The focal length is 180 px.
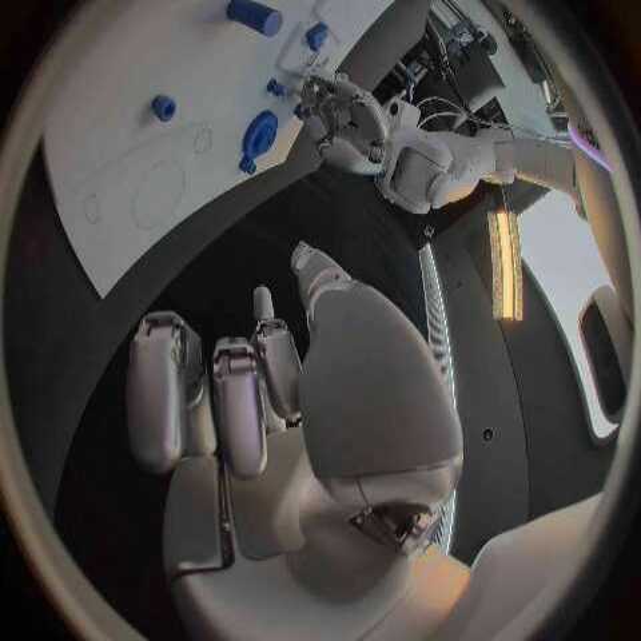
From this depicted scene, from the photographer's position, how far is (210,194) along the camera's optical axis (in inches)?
8.09

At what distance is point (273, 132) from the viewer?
0.199 metres

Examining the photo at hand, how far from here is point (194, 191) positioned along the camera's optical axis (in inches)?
6.71

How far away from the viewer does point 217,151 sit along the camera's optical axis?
0.158 m

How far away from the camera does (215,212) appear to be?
0.893 feet

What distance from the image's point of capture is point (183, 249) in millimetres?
241

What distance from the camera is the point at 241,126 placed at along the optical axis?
0.160m

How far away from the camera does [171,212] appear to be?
0.155 m

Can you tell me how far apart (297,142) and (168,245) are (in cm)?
32.5

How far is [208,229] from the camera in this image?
284 millimetres

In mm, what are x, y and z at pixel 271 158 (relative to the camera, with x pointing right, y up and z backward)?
(-86, 250, -291)

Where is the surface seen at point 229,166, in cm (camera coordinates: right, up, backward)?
(-12.1, 17.0, -19.9)

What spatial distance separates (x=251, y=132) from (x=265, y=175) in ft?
0.582

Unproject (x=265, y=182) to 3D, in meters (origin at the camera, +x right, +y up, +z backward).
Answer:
(-0.119, 0.257, -0.366)
